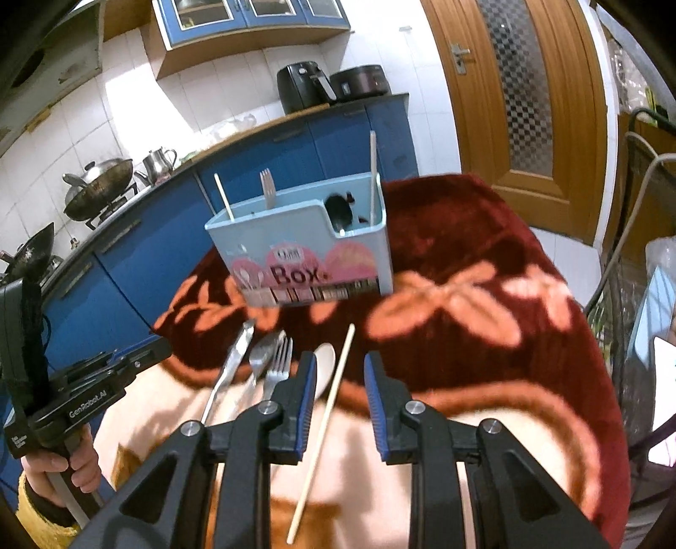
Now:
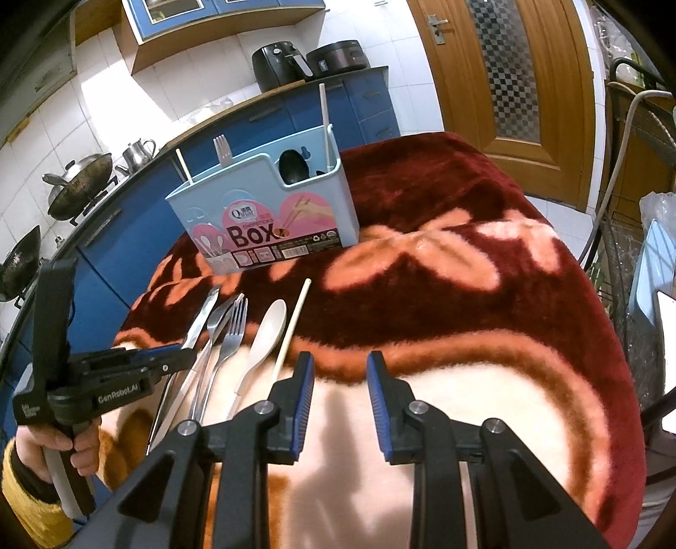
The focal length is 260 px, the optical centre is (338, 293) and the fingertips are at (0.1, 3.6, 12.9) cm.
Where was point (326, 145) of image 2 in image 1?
[372, 194]
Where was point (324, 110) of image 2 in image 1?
[374, 159]
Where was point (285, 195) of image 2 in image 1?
[333, 244]
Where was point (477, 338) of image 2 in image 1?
[501, 388]
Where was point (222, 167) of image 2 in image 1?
[269, 206]
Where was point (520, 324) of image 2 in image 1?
[535, 376]
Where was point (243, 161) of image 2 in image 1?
[296, 207]
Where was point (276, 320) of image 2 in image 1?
[325, 364]
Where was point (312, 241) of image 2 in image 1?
[353, 287]
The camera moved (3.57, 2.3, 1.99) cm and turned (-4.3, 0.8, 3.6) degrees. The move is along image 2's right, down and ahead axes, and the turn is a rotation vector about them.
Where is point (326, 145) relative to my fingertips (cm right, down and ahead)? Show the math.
Match in image 1: (372, 194)
Lens distortion: too large to triangulate
Estimated depth ≈ 22.3 cm
Right of the camera ≈ -1.2 cm
Down from the camera ≈ -14.4 cm
Offset = (right, down, depth) − fingertips = (-1.2, -14.4, 22.3) − (0.1, 3.6, 12.9) = (-1.3, -18.0, 9.4) cm
Would the fingertips close on that exact spot? no
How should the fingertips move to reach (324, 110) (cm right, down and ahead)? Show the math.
Match in image 1: (374, 159)
Lens distortion: too large to triangulate
Estimated depth ≈ 20.0 cm
Right of the camera ≈ -1.3 cm
Down from the camera ≈ -17.3 cm
Offset = (right, down, depth) − fingertips = (-1.3, -17.3, 20.0) − (0.1, 3.6, 12.9) = (-1.4, -20.9, 7.1) cm
Would the fingertips close on that exact spot? no
